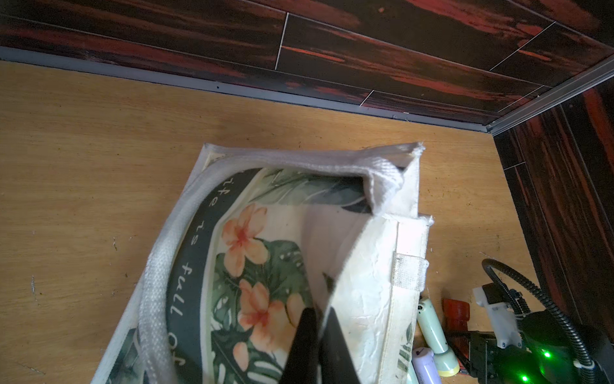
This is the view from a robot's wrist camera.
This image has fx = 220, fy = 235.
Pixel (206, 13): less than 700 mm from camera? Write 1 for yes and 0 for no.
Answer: 1
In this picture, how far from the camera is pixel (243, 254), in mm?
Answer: 129 mm
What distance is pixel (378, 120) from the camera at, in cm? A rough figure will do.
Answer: 54 cm
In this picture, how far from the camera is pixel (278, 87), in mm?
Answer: 459 mm
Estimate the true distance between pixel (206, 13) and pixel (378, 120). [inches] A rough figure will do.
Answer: 16 in
